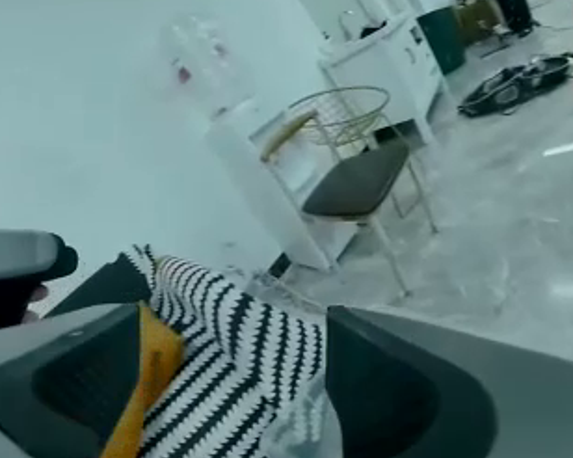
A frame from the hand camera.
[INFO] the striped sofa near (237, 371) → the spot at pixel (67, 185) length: 932 mm
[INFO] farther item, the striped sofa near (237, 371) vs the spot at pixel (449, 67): The spot at pixel (449, 67)
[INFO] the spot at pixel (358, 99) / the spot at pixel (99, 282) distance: 2012 mm
